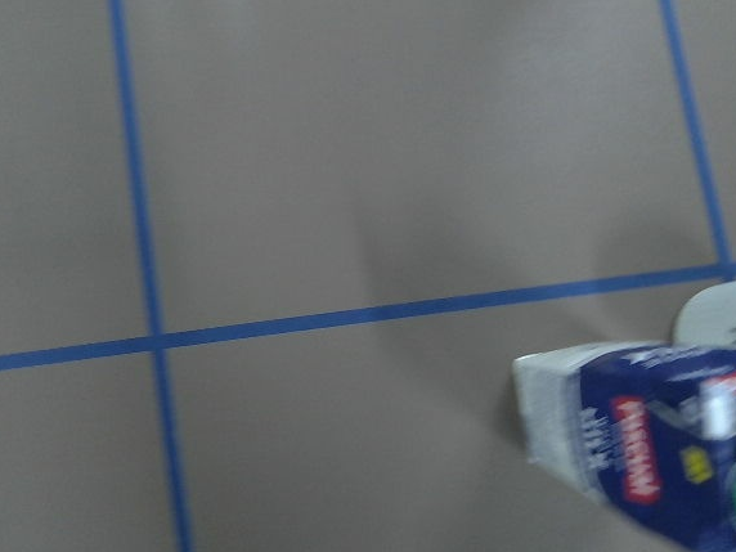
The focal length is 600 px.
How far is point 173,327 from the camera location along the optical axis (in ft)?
1.330

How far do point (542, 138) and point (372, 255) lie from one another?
147mm

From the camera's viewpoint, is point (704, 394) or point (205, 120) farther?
point (205, 120)

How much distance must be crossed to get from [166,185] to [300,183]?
0.304 ft

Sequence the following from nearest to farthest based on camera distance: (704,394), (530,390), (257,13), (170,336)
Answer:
1. (704,394)
2. (530,390)
3. (170,336)
4. (257,13)

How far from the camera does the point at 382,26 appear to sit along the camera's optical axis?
43.3 centimetres

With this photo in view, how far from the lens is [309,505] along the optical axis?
39.6cm

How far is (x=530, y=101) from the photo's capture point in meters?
0.431

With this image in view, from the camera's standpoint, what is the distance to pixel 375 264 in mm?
415

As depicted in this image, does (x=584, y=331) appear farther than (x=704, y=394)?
Yes

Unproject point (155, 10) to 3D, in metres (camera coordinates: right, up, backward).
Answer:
(-0.152, 0.189, -0.429)

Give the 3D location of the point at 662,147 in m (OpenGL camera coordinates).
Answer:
(0.209, 0.092, -0.430)

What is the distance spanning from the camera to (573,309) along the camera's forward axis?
1.363 feet

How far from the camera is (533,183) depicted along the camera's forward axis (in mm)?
424

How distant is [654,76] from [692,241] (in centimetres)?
12.2

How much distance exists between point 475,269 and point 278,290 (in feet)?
0.449

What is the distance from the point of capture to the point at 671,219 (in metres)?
0.424

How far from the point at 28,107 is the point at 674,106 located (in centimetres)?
45.7

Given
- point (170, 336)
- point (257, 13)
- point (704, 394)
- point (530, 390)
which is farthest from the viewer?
point (257, 13)

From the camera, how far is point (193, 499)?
394mm

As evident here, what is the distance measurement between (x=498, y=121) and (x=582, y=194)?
78 millimetres

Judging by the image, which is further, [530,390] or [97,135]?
[97,135]

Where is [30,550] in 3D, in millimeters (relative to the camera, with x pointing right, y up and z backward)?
(-223, -181, -387)
